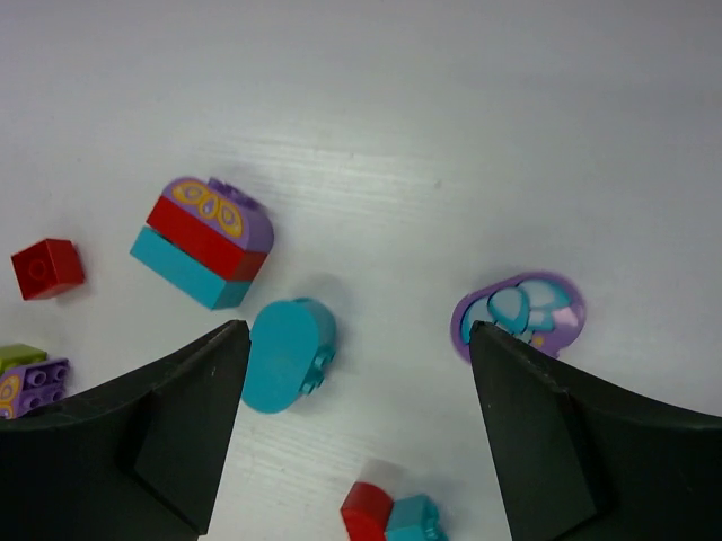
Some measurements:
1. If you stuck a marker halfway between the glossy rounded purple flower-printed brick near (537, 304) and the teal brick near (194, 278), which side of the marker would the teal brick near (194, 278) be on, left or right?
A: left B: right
A
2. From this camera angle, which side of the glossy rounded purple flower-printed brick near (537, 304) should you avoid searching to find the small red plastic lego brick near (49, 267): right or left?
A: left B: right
B
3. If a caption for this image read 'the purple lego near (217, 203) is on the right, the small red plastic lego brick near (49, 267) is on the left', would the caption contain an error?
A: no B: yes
A
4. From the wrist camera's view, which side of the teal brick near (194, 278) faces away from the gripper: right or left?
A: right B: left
B
